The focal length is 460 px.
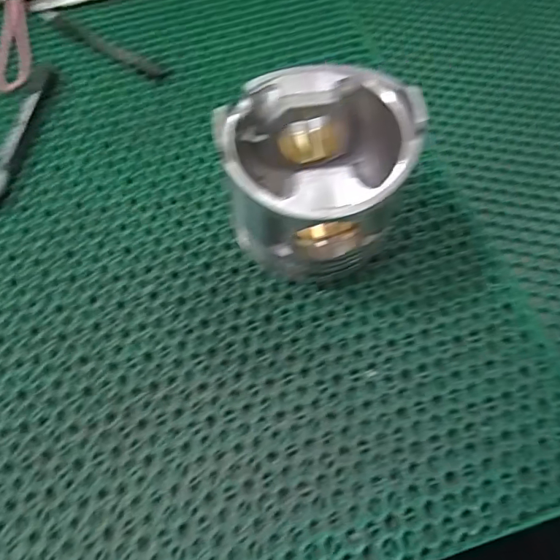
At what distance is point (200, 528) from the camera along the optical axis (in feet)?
0.86

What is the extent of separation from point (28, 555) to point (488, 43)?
51.7 cm

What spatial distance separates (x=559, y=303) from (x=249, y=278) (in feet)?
0.69

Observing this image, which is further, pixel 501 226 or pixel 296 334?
pixel 501 226

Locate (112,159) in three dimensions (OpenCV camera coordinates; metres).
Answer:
(-0.135, -0.097, 0.366)

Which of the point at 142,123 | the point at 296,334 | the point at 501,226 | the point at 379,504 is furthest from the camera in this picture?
the point at 142,123

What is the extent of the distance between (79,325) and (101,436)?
0.07 meters

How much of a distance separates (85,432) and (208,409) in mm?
76

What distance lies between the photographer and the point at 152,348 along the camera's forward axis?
0.992 feet

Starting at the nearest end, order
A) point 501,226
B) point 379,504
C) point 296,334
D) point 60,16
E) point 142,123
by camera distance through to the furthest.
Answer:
point 379,504
point 296,334
point 501,226
point 142,123
point 60,16

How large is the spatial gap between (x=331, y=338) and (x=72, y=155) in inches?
9.95

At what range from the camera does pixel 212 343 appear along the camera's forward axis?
0.30 meters

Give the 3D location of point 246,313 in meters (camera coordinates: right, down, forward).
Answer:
(-0.023, 0.023, 0.313)

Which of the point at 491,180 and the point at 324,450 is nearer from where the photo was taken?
the point at 324,450

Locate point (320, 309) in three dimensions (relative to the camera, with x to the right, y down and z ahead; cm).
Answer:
(2.7, 2.0, 31.4)

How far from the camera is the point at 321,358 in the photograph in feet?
0.99

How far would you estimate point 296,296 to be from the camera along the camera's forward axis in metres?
0.32

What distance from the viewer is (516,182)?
361mm

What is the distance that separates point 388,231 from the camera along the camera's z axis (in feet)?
1.11

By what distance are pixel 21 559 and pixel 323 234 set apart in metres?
0.25

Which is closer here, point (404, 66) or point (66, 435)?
point (66, 435)

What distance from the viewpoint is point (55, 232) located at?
0.34 metres

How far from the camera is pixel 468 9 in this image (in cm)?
44.1
